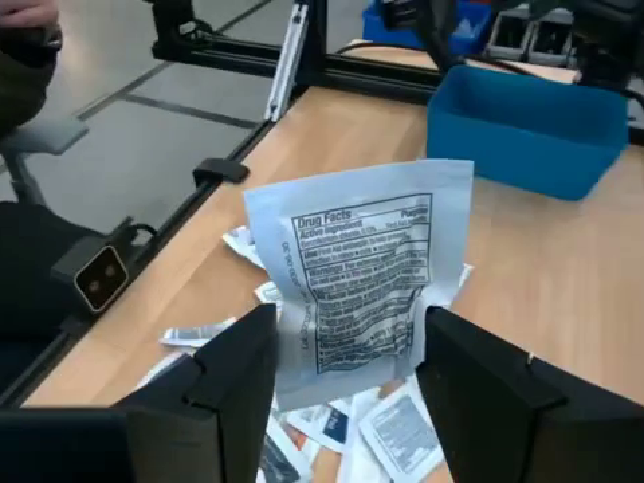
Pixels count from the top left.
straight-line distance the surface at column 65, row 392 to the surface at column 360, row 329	29.1 centimetres
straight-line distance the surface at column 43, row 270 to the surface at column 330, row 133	47.2 centimetres
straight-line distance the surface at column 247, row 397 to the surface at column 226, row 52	70.0 centimetres
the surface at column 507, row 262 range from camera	39.7 centimetres
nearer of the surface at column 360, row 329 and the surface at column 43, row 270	the surface at column 360, row 329
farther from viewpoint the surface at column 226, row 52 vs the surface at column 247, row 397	the surface at column 226, row 52
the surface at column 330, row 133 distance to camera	54.7 centimetres
